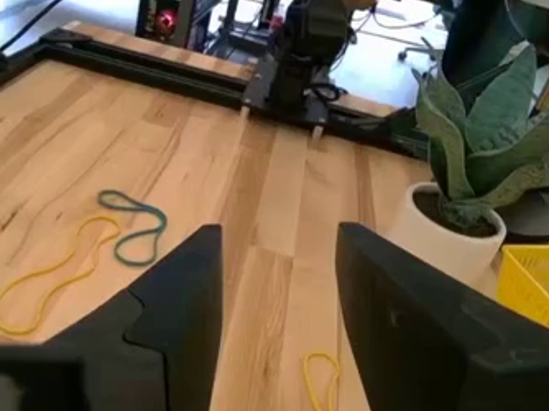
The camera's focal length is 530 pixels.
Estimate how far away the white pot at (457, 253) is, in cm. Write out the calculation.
Physical size ≈ 9.7 cm
Edges: (400, 208), (495, 256)
Size in pixels = √((495 - 400)² + (256 - 208)²) = 106 px
Depth = focal length · physical size / size in pixels = 530 · 9.7 / 106 = 48.5 cm
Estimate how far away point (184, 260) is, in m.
0.087
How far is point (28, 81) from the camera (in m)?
0.711
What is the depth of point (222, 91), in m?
0.790
